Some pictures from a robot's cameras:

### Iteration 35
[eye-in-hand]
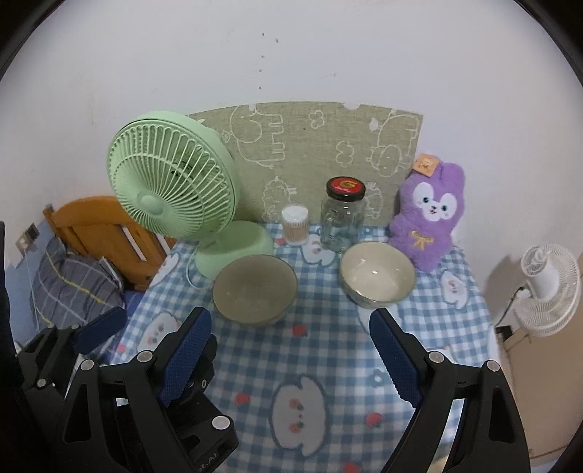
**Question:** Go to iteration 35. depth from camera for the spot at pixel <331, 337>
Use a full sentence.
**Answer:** The scene depth at the spot at pixel <331, 337> is 32.6 cm.

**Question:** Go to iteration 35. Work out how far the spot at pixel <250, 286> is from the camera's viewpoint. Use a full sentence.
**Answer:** The distance from the camera to the spot at pixel <250, 286> is 36.2 cm.


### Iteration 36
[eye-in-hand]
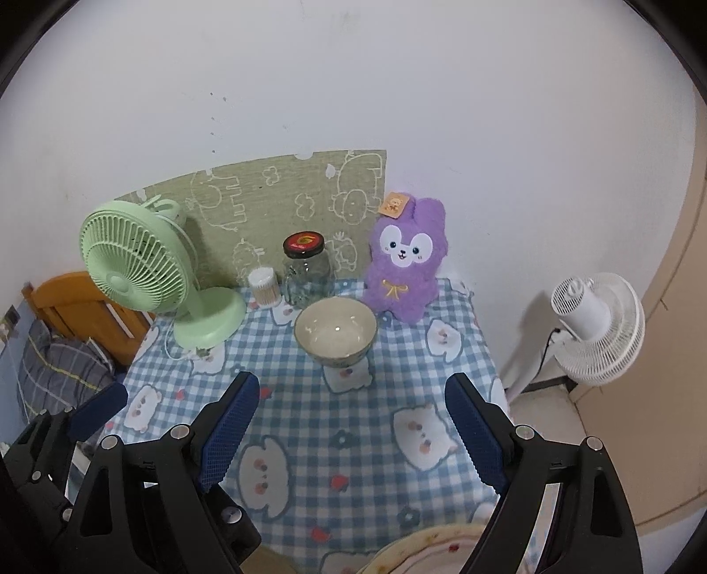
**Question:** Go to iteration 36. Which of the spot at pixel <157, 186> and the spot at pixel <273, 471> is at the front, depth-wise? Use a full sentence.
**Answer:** Looking at the spot at pixel <157, 186> and the spot at pixel <273, 471>, what sits nearer the lens is the spot at pixel <273, 471>.

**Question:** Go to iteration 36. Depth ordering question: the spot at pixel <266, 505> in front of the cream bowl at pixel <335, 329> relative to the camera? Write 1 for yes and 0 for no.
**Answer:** 1

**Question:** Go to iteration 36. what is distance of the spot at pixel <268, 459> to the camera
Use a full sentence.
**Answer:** The range from the camera to the spot at pixel <268, 459> is 32.0 cm.

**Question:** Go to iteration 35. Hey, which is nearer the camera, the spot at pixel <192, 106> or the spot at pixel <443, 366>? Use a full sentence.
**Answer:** In the comparison between the spot at pixel <192, 106> and the spot at pixel <443, 366>, the closer to the camera is the spot at pixel <443, 366>.

